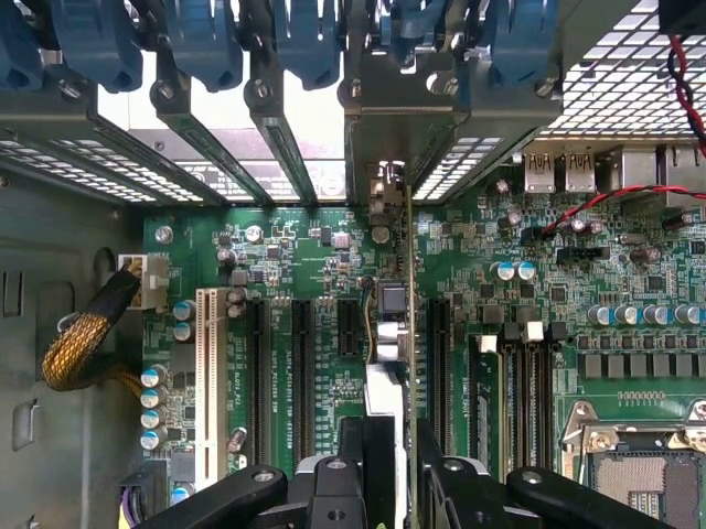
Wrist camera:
Prompt: Relative to pixel x=357, y=92, how far back does pixel x=320, y=391 sit?
Response: Around 10.8 centimetres.

Prompt: From the camera, how far is pixel x=444, y=323?
Response: Around 19.8 centimetres.

Prompt: Give me the range from the camera to pixel x=633, y=432.
Response: Around 19.8 centimetres.

